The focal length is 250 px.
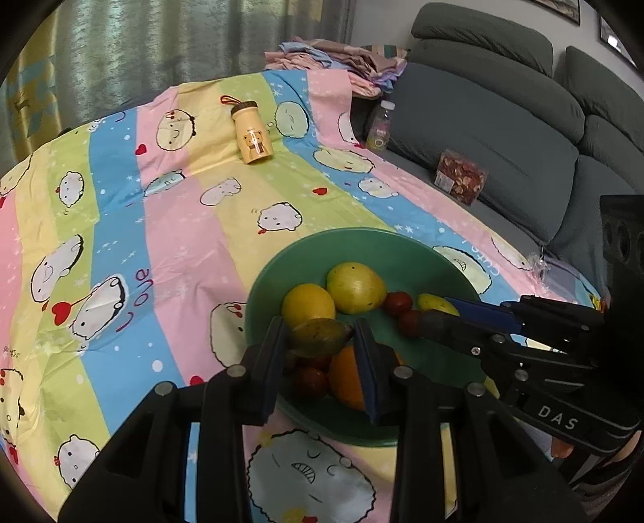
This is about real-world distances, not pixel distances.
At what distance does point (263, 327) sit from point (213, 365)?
0.223 ft

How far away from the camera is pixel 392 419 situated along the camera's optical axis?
0.065 m

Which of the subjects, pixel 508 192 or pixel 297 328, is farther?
pixel 508 192

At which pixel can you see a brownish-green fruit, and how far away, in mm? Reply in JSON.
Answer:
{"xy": [319, 337], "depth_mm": 110}

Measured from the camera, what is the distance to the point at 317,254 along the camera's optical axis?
0.831ft

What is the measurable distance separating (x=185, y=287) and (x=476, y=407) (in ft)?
0.881

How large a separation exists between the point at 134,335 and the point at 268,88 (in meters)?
0.608

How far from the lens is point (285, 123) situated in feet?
1.828

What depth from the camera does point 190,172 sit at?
18.82 inches

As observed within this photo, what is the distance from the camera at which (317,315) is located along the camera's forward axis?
0.219 meters

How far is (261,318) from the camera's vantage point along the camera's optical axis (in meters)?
0.194

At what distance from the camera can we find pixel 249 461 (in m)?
0.147

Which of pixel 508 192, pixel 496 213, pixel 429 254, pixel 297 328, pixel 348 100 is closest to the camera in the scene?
pixel 297 328

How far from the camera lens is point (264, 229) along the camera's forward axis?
349 millimetres

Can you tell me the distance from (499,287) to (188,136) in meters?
0.667

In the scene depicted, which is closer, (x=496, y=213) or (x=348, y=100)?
(x=496, y=213)

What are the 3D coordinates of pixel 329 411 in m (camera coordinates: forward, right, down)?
(0.182, 0.005, 0.125)

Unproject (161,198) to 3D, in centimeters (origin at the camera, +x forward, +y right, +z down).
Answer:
(38.8, -30.9, -12.4)
